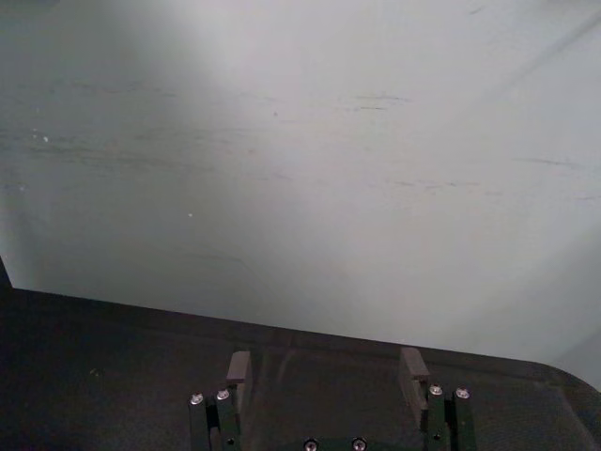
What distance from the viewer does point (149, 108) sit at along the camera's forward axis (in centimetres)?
70.6

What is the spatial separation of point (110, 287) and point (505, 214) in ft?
2.75

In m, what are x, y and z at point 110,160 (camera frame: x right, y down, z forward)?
(-0.387, -0.135, 0.752)

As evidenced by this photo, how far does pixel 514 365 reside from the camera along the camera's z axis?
41.9cm

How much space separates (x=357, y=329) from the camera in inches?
30.06

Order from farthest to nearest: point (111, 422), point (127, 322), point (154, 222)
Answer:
1. point (154, 222)
2. point (127, 322)
3. point (111, 422)

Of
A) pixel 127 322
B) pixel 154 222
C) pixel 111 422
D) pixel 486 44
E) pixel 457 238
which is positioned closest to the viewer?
pixel 111 422

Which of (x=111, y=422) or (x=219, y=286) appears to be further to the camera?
(x=219, y=286)

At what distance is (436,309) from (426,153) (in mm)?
303

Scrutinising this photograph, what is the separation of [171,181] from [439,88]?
525 millimetres

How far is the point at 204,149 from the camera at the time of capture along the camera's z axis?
0.71 metres

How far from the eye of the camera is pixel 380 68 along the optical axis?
0.61 metres

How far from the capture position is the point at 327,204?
0.70 meters

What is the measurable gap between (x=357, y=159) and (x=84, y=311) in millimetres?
482

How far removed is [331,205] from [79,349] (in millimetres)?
456

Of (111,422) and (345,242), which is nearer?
(111,422)

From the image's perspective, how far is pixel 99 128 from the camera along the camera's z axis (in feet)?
2.42

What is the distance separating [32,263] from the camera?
2.864 ft

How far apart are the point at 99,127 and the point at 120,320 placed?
46.3cm

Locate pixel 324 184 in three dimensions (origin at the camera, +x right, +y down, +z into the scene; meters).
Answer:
(0.045, -0.077, 0.687)

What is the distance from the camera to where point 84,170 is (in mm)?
769

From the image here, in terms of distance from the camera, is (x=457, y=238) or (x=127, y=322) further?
(x=457, y=238)

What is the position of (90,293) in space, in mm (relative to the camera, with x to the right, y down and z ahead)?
(-493, 159, 866)
